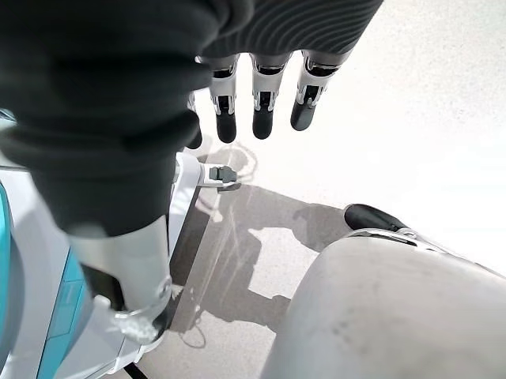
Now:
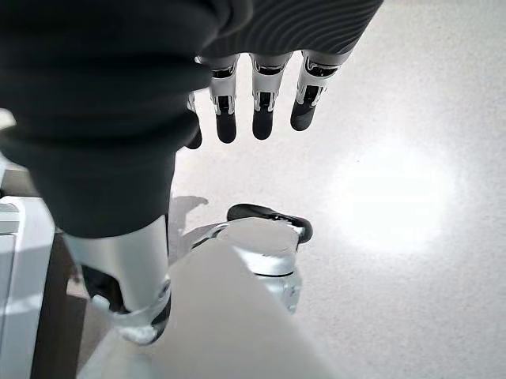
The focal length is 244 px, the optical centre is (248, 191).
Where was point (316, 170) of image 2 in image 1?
[461, 194]
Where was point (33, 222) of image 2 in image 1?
[184, 177]
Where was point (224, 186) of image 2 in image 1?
[344, 183]
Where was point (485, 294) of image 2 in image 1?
out of view
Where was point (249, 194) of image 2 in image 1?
[369, 198]
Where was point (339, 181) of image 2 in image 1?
[488, 215]
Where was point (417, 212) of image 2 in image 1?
out of view
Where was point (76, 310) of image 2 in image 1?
[189, 248]
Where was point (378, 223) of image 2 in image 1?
out of view
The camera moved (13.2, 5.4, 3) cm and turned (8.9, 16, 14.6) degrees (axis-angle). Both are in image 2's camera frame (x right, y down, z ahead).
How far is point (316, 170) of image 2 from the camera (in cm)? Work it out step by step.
Same point in image 1: (461, 194)
Lens distortion: small
Without the rotation = (461, 194) rotated by (-8.9, -16, -14.6) degrees = (362, 191)
Disparity in x = 362 − 316 = 46 px
Pixels from centre = 362 − 248 = 114 px
Depth = (focal length × move right − pixels from centre × move ahead) ÷ disparity = (244 × 13.2 − 114 × 3) ÷ 46 = (3220.8 − 342) ÷ 46 = 2878.8 ÷ 46 = 62.6 cm
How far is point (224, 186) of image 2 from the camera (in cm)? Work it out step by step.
Same point in image 1: (344, 183)
Lens distortion: small
Without the rotation = (344, 183) rotated by (-8.9, -16, -14.6) degrees = (272, 206)
Disparity in x = 272 − 224 = 48 px
Pixels from centre = 272 − 248 = 24 px
Depth = (focal length × move right − pixels from centre × move ahead) ÷ disparity = (244 × 13.2 − 24 × 3) ÷ 48 = (3220.8 − 72) ÷ 48 = 3148.8 ÷ 48 = 65.6 cm
